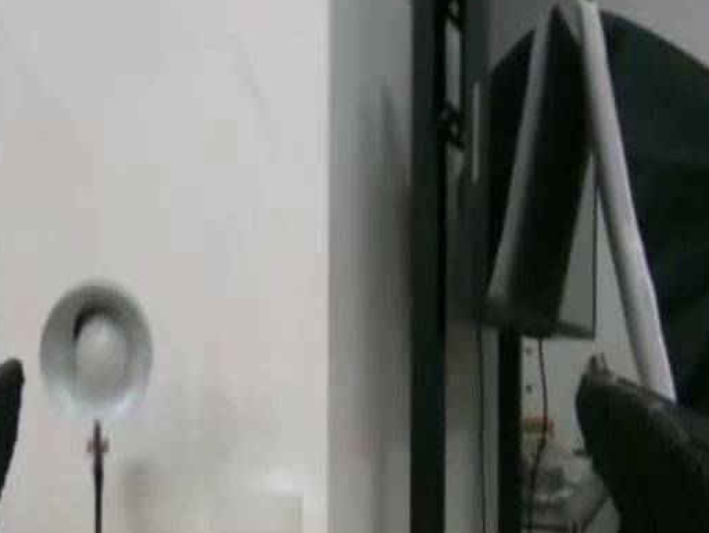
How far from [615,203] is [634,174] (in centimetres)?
6.1

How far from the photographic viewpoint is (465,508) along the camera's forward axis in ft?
3.835

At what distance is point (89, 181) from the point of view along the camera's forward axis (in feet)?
3.635

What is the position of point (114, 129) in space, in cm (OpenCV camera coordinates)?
(-40.0, -17.2, 109.2)

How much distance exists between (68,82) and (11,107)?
0.504 ft

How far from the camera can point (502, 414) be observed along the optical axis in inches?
53.27

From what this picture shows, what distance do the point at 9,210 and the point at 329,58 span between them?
67.3 centimetres

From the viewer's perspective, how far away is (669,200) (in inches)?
48.29

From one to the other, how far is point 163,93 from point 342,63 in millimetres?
293

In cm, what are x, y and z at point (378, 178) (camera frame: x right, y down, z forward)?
(3.0, -9.7, 105.6)

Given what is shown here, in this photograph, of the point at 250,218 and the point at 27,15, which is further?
the point at 27,15

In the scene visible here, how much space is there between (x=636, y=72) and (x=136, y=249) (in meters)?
0.825

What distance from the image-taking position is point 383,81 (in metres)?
1.089

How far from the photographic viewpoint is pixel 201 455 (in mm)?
979

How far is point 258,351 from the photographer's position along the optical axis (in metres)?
0.949

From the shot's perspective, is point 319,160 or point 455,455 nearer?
point 319,160

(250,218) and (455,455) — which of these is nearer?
(250,218)

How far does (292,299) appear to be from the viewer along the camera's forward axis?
36.73 inches

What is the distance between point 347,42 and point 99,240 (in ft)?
1.553

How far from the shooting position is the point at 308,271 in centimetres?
92.6

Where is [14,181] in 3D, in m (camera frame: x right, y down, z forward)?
(-0.635, -0.123, 1.189)
